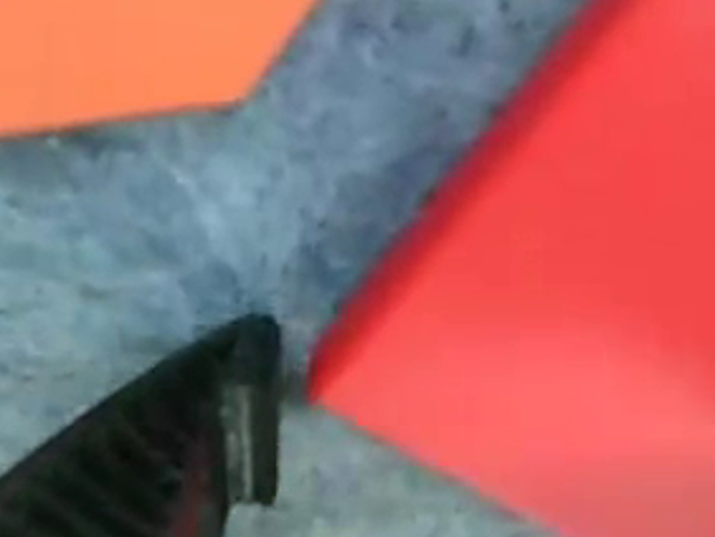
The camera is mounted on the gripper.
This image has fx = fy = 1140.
- the red triangle at [647, 269] range from camera: 100mm.
- farther from lens, point [368, 442] or point [161, 431]: Point [368, 442].
- point [663, 153] observed depth: 94mm.
